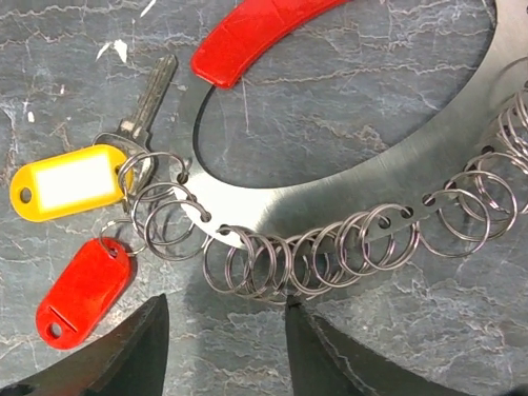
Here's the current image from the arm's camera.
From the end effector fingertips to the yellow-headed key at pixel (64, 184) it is 0.075 m.
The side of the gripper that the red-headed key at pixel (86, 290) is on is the left.
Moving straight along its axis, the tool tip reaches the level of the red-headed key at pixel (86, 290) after 0.015 m.
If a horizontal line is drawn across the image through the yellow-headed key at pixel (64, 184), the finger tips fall below it.
